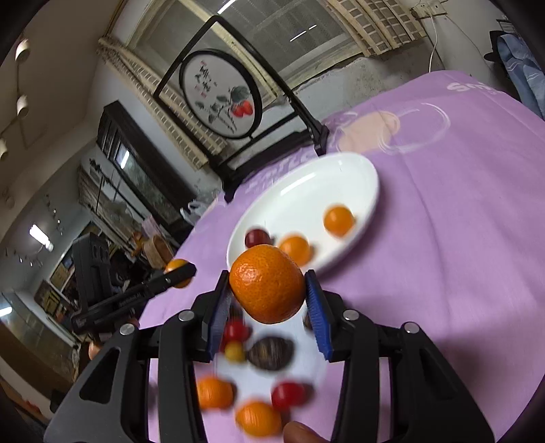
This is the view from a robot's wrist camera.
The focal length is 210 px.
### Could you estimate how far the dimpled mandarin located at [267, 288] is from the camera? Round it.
4 inches

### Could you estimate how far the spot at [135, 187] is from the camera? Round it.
66 inches

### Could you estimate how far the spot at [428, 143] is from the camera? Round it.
9 inches

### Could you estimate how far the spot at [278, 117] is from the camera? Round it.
42 inches

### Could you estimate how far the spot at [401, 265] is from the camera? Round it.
6 inches

